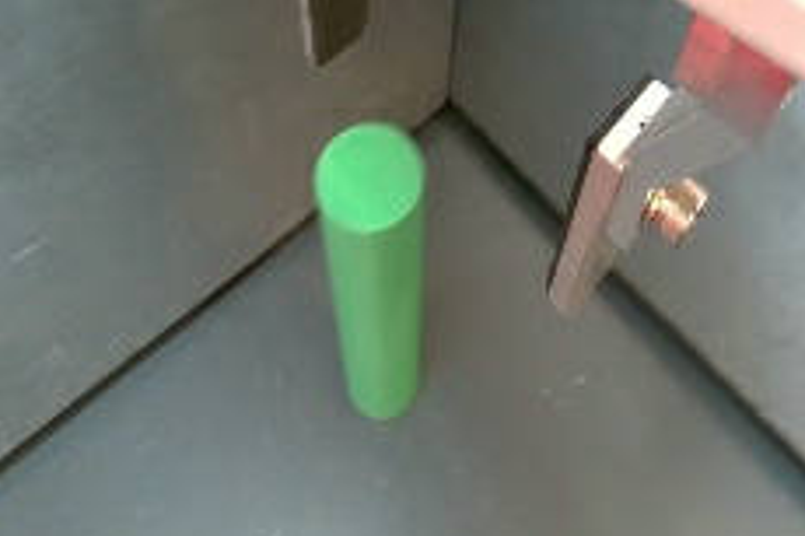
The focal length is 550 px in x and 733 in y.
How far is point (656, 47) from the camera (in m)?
0.25
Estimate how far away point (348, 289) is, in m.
0.17
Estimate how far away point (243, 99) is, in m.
0.26
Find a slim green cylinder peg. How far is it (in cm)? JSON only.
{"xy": [372, 180], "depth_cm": 16.3}
